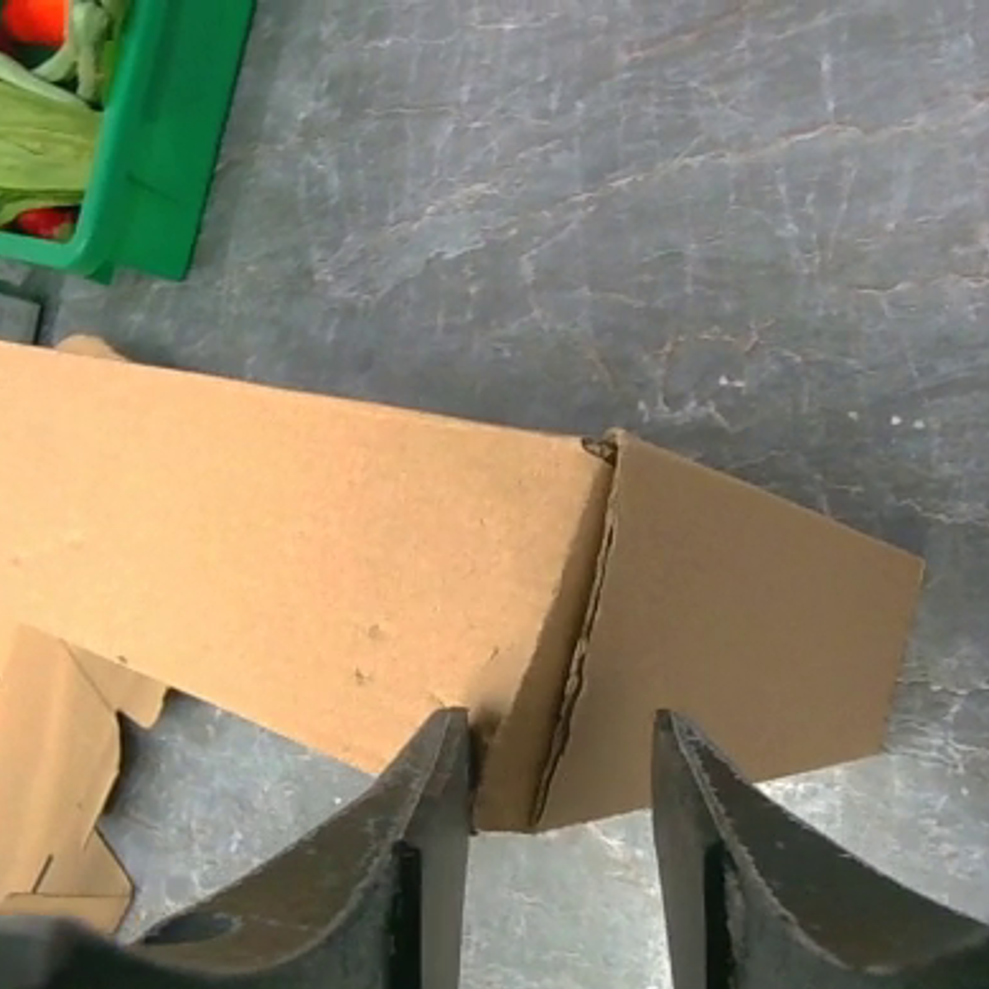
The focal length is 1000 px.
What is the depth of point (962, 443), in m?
0.29
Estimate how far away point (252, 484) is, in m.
0.18
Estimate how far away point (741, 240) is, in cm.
33.5
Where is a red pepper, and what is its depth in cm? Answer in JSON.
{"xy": [49, 217], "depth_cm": 51.6}
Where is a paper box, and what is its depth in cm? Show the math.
Position in the image: (341, 570)
Opposite edges: (315, 746), (374, 406)
Apparent span = sqrt((374 - 315)^2 + (746 - 406)^2) = 345 px
Real span ≈ 5.9 cm
Depth = focal length * real span / apparent span = 1000 * 5.9 / 345 = 17.1 cm
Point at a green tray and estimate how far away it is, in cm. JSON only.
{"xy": [184, 44], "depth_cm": 45.3}
